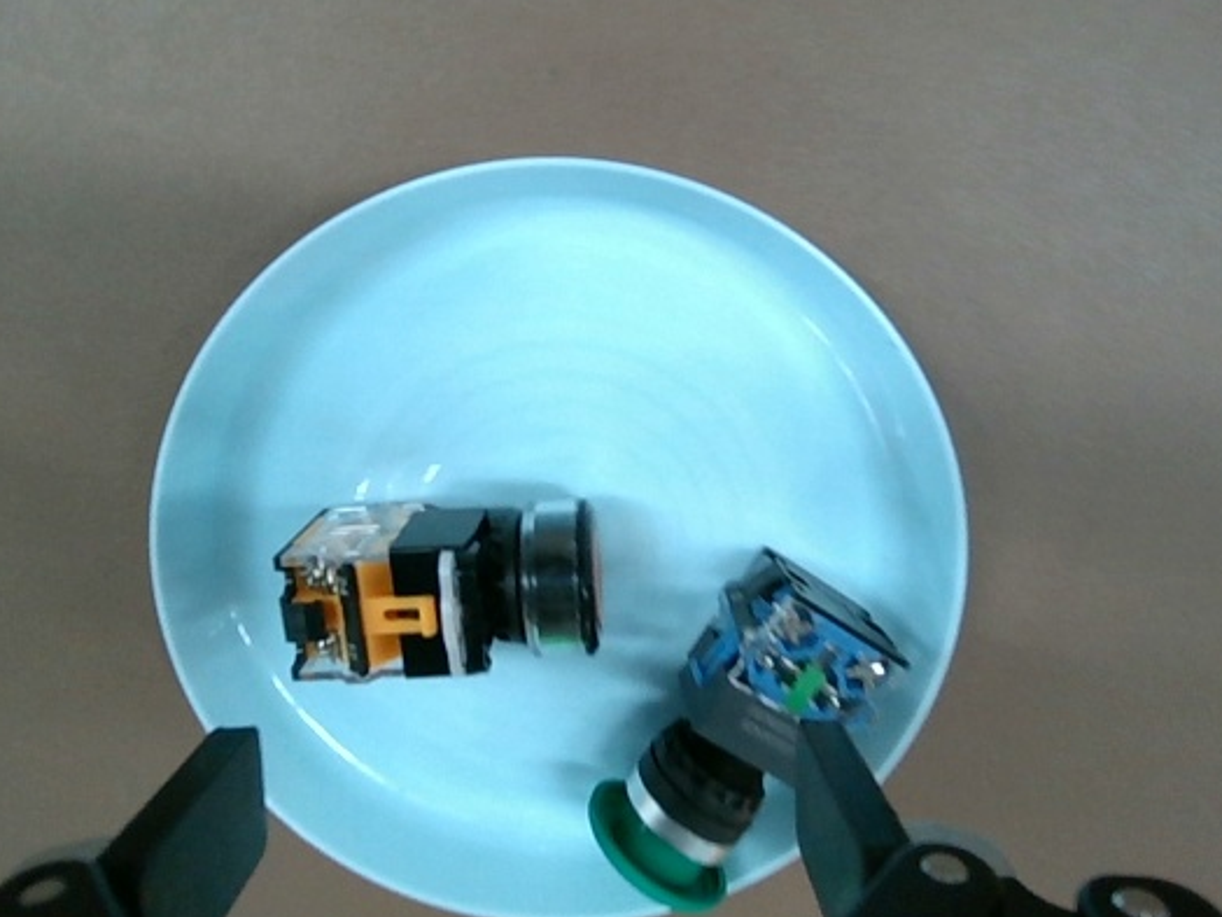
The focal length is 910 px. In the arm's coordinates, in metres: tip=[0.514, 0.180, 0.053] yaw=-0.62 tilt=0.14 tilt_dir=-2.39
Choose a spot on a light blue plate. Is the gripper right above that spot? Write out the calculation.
Light blue plate: at (602, 332)
Spot straight below the gripper: (548, 657)
Gap right in the image ≈ 0.012 m
Gap up in the image ≈ 0.065 m
Image right, in the arm's axes = (cos(yaw), sin(yaw)) = (cos(-0.62), sin(-0.62)) = (0.814, -0.581)
Image up, in the arm's axes = (-sin(yaw), cos(yaw)) = (0.581, 0.814)
Move = gap right × image right + gap up × image up = 0.012 × (0.814, -0.581) + 0.065 × (0.581, 0.814) = (0.048, 0.046) m
New position = tip + move = (0.514, 0.180) + (0.048, 0.046) = (0.562, 0.226) m
Distance to move = √(0.048² + 0.046²) = 0.066 m
Lined up (within 0.02 m)? 0.066 ≥ 0.02, so no
